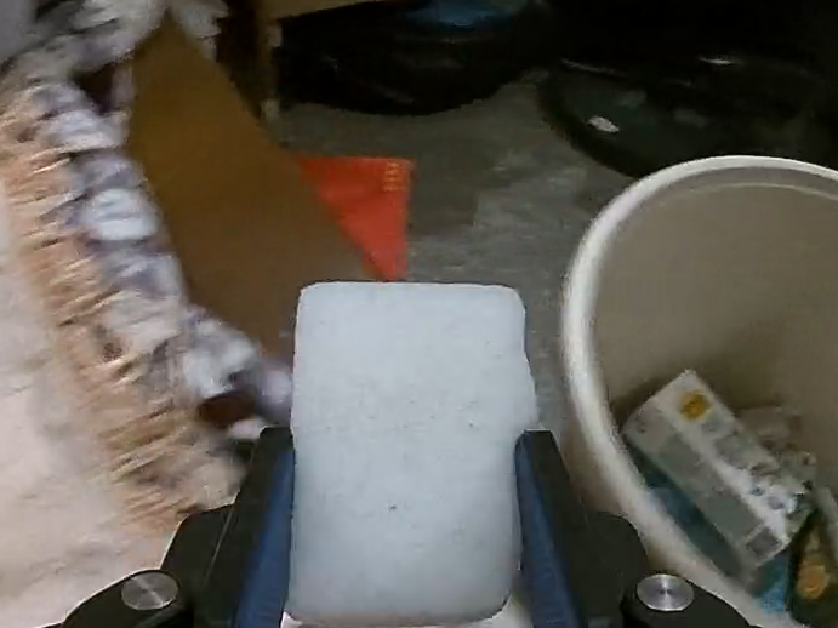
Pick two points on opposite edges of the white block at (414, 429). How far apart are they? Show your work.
Actual size ≈ 5.7 cm
Edges: (410, 625), (417, 284)
Size in the image = √((417 - 410)² + (625 - 284)²) = 341 px
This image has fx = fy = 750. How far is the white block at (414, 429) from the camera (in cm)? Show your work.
Depth = focal length × actual size / size in the image = 750 × 5.7 / 341 = 12.5 cm
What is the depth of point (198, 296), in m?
0.27
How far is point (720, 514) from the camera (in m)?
0.39
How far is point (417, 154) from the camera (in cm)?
107.2
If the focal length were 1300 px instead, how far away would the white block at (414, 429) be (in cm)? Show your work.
Depth = focal length × actual size / size in the image = 1300 × 5.7 / 341 = 21.7 cm
